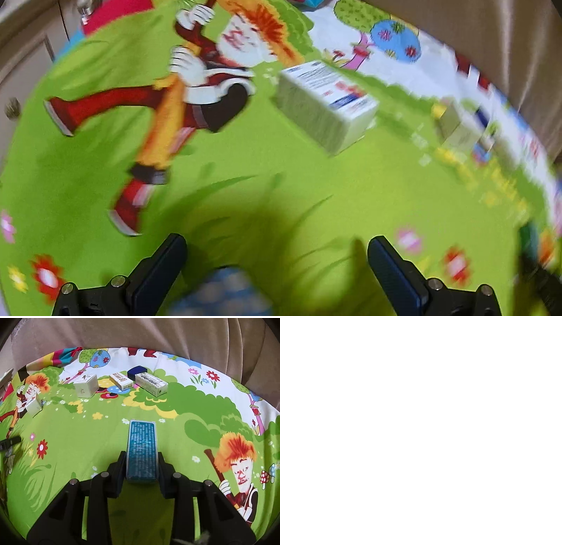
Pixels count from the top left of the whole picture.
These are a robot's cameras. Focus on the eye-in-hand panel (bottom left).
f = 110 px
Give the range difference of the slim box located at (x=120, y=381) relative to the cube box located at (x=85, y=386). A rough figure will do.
~36 mm.

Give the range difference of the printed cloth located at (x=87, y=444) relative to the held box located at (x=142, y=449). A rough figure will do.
~29 mm.

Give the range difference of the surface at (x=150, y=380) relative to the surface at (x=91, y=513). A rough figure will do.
~169 mm.

